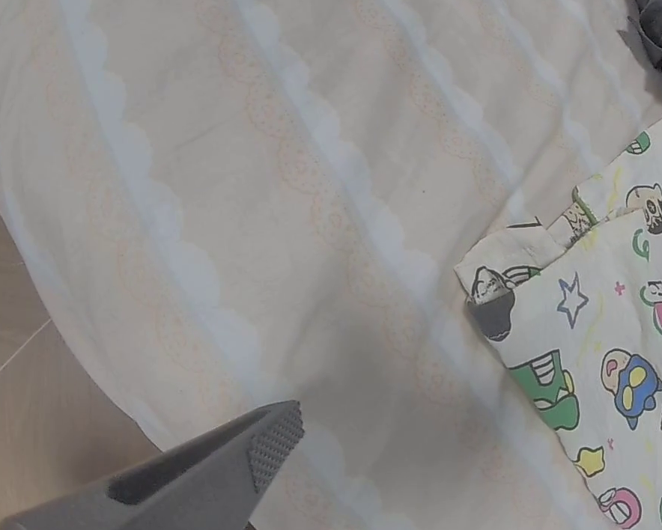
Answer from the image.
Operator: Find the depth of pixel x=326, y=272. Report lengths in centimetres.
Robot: approximately 16.5 cm
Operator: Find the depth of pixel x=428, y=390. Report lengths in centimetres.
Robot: approximately 16.5 cm
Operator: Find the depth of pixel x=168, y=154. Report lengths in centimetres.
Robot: approximately 16.1 cm
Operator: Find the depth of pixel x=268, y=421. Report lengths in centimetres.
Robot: approximately 9.7 cm
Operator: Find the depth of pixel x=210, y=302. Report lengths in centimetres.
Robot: approximately 15.8 cm
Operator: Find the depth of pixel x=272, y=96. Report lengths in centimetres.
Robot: approximately 17.0 cm
